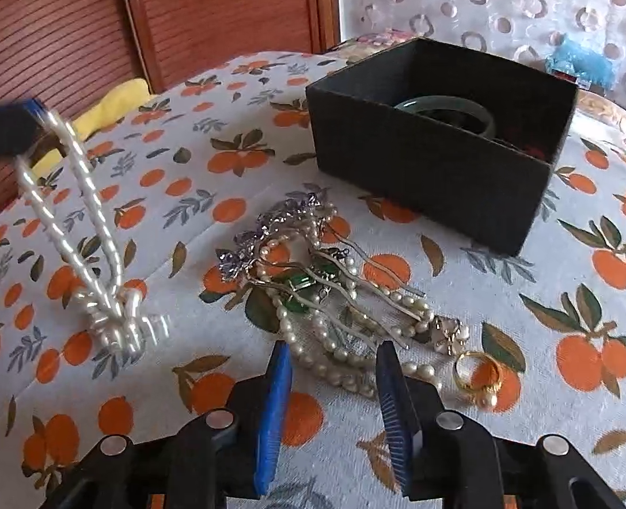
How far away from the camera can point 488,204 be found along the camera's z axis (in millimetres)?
143

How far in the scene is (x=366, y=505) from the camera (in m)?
0.097

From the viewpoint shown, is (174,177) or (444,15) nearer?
(174,177)

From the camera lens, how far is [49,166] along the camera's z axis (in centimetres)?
48.3

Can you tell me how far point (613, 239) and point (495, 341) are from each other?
112 mm

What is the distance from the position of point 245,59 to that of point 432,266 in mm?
385

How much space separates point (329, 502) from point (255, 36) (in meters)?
1.212

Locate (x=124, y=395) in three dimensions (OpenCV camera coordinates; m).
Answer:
(-0.085, 0.062, 0.133)

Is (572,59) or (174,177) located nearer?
(174,177)

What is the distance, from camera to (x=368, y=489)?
0.100 meters

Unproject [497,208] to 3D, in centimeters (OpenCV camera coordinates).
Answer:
(8.1, -2.1, 14.1)

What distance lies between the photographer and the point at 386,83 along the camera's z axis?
0.725 feet

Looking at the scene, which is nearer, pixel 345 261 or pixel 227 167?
pixel 345 261

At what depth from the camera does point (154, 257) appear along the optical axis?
0.186 meters

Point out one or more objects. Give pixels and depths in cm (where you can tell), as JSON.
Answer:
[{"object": "gold ring", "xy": [477, 373]}, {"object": "green bangle", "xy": [446, 114]}, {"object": "orange-print cover", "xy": [624, 281], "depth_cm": 13.3}]

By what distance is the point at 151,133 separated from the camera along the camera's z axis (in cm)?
29.7

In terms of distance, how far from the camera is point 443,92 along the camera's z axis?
0.232 metres

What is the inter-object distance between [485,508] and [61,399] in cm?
18.1
